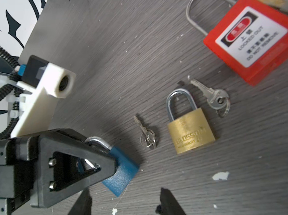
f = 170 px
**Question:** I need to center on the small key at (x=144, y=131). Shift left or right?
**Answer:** Right.

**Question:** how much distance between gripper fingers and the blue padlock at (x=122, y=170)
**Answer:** 81 mm.

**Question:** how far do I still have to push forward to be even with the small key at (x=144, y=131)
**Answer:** 92 mm.

